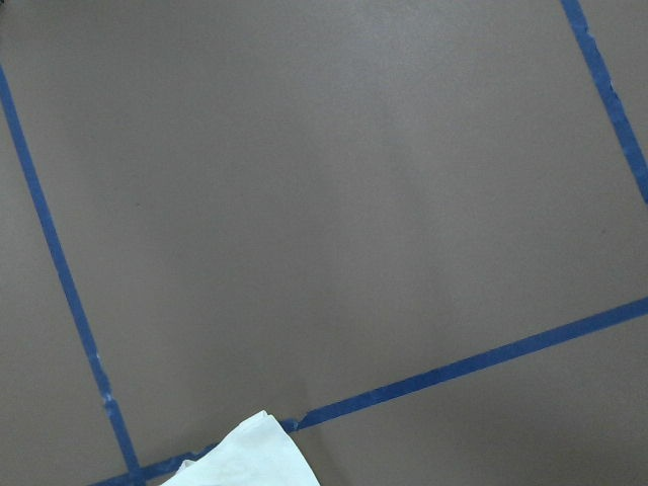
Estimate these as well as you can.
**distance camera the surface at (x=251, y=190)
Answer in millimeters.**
I'd estimate 333 millimeters.

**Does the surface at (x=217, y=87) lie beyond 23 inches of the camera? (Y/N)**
N

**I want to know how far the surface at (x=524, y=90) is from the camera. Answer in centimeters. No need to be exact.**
That's 31 centimeters.

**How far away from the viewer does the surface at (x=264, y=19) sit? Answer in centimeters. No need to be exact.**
Depth: 33 centimeters.

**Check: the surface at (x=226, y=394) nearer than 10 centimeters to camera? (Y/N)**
N

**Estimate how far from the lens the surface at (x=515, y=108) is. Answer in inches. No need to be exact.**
It's roughly 12 inches from the lens.

